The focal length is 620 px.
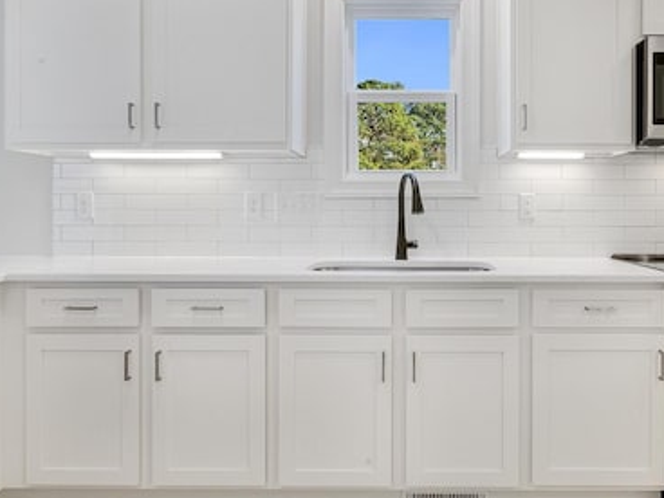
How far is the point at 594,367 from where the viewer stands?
2.26 m

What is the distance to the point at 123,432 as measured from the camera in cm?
250

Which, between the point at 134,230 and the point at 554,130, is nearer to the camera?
the point at 554,130

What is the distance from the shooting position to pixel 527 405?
90.8 inches

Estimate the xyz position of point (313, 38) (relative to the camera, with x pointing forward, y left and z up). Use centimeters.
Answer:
(292, 9, 101)

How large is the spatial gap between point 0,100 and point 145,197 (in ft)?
2.79

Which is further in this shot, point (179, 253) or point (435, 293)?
point (179, 253)

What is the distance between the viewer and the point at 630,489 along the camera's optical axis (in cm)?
228

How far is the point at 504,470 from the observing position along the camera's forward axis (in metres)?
2.33

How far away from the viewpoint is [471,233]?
9.50ft

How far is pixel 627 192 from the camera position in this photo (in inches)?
109

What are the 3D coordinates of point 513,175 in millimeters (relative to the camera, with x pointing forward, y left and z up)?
(2845, -867, 347)

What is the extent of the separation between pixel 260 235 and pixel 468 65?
128cm

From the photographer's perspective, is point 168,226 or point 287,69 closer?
point 287,69

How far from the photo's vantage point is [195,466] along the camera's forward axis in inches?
97.5

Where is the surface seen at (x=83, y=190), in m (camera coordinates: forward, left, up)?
(3.09, 1.16, 0.29)

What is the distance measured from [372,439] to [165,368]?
2.71 feet

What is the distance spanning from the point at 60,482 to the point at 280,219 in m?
1.35

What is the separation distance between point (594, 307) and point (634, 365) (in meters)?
0.26

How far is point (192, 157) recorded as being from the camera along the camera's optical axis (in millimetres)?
2972

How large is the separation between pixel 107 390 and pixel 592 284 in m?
1.87
